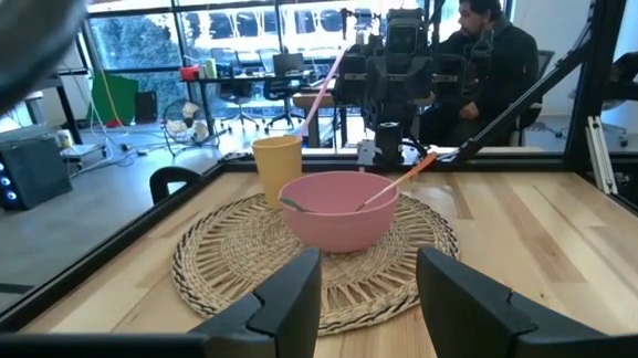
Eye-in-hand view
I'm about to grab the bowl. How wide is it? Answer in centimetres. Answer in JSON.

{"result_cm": 13.0}

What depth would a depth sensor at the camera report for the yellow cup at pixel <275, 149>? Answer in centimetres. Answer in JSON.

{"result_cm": 54.6}

